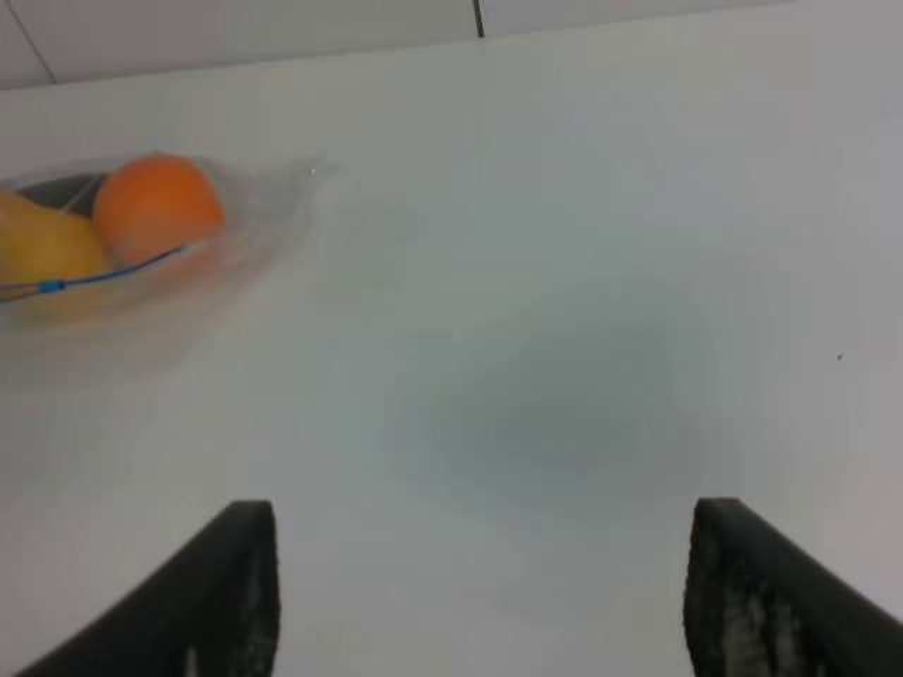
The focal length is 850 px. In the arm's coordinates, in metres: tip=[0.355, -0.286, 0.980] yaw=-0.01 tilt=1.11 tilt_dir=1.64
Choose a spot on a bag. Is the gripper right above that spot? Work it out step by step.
Bag: pixel (260, 213)
Where the gripper would land: below the image
Offset right in the image: about -0.149 m
Offset up in the image: about 0.343 m
Image right, in the arm's axes = (cos(yaw), sin(yaw)) = (cos(-0.01), sin(-0.01)) = (1.000, -0.010)
Image up, in the arm's axes = (-sin(yaw), cos(yaw)) = (0.010, 1.000)
Move = offset right * image right + offset up * image up = -0.149 * (1.000, -0.010) + 0.343 * (0.010, 1.000) = (-0.146, 0.344) m
New position = tip + move = (0.355, -0.286) + (-0.146, 0.344) = (0.209, 0.058) m
Distance to move = sqrt((-0.146)^2 + 0.344^2) = 0.374 m
Lined up (within 0.02 m)? 0.374 >= 0.02, so no
